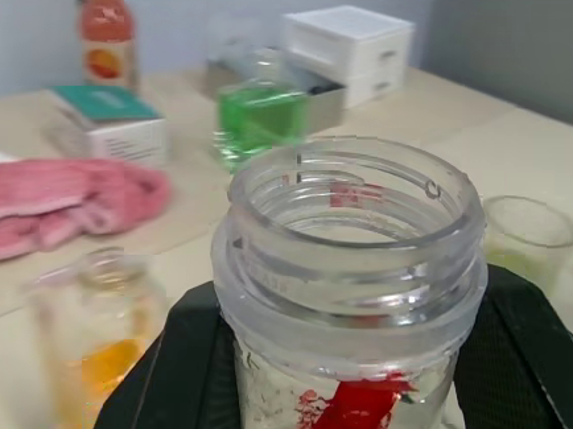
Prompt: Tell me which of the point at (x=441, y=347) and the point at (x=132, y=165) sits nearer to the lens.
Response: the point at (x=441, y=347)

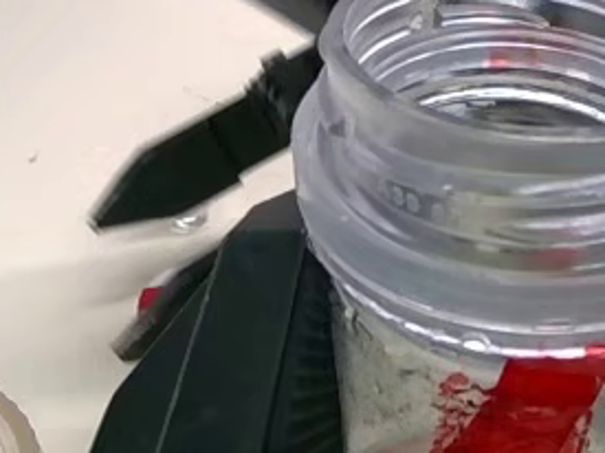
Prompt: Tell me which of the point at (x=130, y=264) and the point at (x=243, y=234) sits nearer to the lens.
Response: the point at (x=243, y=234)

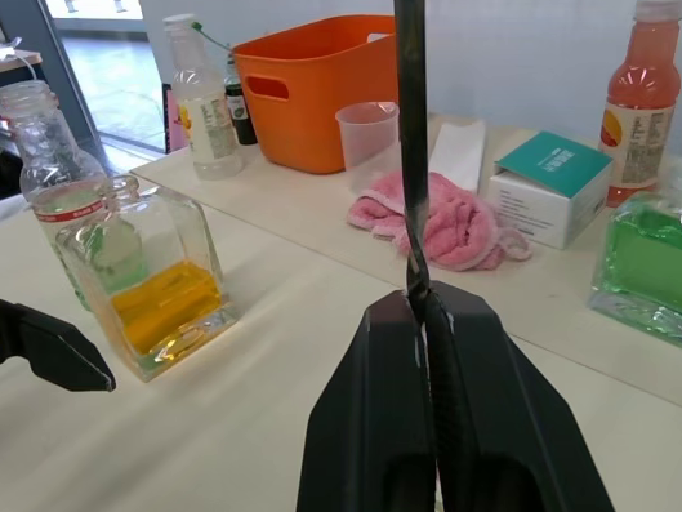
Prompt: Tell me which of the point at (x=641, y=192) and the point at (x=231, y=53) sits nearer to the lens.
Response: the point at (x=641, y=192)

